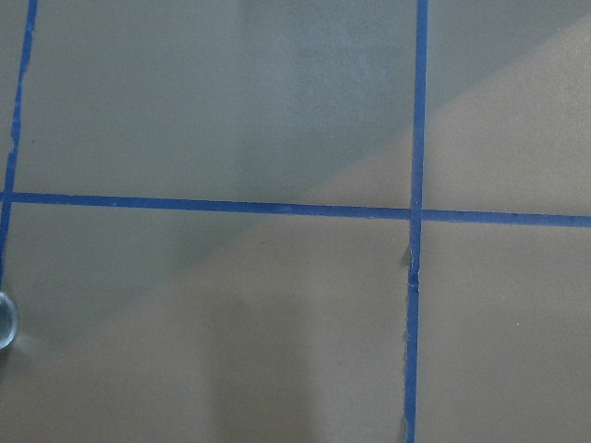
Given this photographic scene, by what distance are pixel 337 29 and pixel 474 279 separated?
271 millimetres

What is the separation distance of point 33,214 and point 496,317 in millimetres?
451

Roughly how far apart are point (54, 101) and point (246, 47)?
0.203m

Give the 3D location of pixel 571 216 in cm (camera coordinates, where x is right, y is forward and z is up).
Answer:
(24.7, 38.4, 0.3)

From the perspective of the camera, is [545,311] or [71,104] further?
[71,104]

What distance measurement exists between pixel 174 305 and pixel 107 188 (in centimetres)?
13.4

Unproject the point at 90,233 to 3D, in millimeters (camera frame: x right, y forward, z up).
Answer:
(-202, 417, -14)

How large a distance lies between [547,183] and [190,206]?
0.332 m

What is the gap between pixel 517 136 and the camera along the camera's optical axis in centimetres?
39.5

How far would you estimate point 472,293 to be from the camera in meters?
0.385

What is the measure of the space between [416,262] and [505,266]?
0.260 ft

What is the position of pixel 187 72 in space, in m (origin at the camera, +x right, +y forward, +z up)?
(-0.108, 0.425, 0.147)

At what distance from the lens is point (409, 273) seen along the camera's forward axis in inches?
15.37

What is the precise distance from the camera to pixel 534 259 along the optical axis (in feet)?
1.258

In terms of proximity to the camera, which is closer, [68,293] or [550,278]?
[550,278]

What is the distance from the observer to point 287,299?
0.397 metres

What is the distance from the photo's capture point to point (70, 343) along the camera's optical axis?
408 millimetres

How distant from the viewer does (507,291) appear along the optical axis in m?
0.383

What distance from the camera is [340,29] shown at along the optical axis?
417mm

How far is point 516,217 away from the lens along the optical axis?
38.8cm

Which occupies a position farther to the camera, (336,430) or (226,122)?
(226,122)
